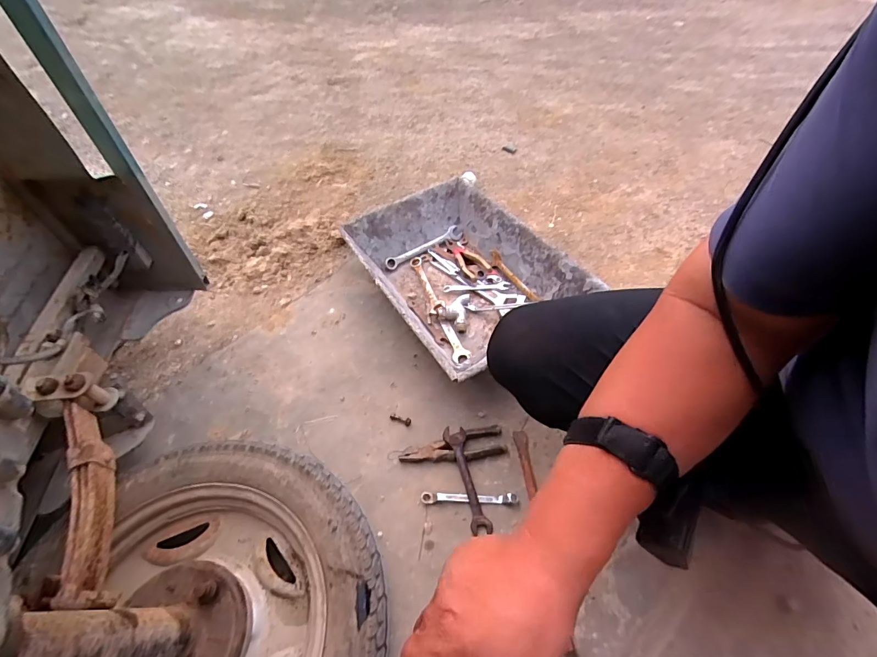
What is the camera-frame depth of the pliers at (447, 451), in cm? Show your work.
Edges: (399, 460), (503, 445)
True span across the line of sight ≈ 16.7 cm
Span in the image = sqrt((503 - 399)^2 + (460 - 445)^2) = 105 px
Focal length ≈ 410 px
Depth = focal length * true span / span in the image = 410 * 16.7 / 105 = 65.2 cm
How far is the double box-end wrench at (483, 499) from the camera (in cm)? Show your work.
Edges: (419, 498), (518, 499)
True span across the line of sight ≈ 14.6 cm
Span in the image = sqrt((518 - 419)^2 + (499 - 498)^2) = 99 px
Depth = focal length * true span / span in the image = 410 * 14.6 / 99 = 60.5 cm
